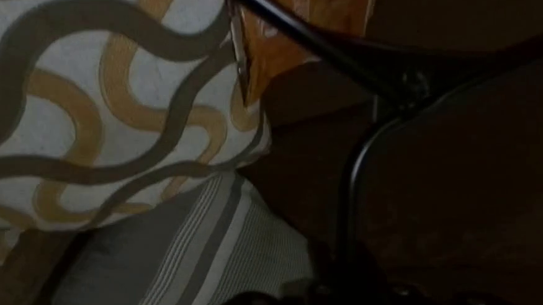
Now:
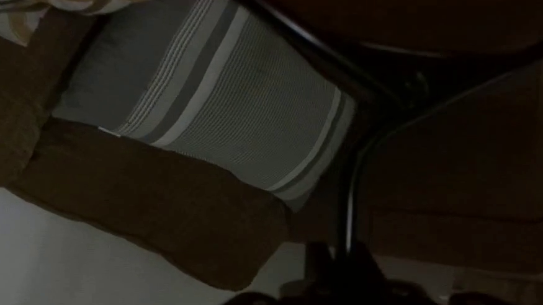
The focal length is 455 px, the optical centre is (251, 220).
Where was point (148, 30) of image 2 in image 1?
[146, 232]
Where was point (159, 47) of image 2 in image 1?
[158, 249]
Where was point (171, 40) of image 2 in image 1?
[171, 241]
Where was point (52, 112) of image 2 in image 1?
out of view
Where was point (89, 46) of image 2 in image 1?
[75, 254]
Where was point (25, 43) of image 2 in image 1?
[0, 261]
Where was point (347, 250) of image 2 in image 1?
on the gripper
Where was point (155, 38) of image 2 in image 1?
[153, 240]
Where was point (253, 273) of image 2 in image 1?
out of view
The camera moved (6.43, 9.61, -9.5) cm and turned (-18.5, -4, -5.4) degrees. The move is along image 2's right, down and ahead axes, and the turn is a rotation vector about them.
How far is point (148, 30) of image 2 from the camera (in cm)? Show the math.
In image 1: (146, 232)
Lens distortion: small
Corrected for the turn = (146, 232) rotated by (18.5, 4, 5.4) degrees = (181, 73)
Parallax in y = 73 − 30 = 43 px
Pixels from centre = 73 − 220 = -147 px
Depth = (focal length × move down − pixels from centre × move ahead) / parallax = (455 × 9.61 − (-147) × (-9.5)) / 43 = (4372.55 − 1396.5) / 43 = 2976.05 / 43 = 69.2 cm
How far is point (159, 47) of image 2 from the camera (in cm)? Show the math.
In image 1: (158, 249)
Lens distortion: small
Corrected for the turn = (158, 249) rotated by (18.5, 4, 5.4) degrees = (193, 92)
Parallax in y = 92 − 47 = 45 px
Pixels from centre = 92 − 220 = -128 px
Depth = (focal length × move down − pixels from centre × move ahead) / parallax = (455 × 9.61 − (-128) × (-9.5)) / 45 = (4372.55 − 1216) / 45 = 3156.55 / 45 = 70.1 cm
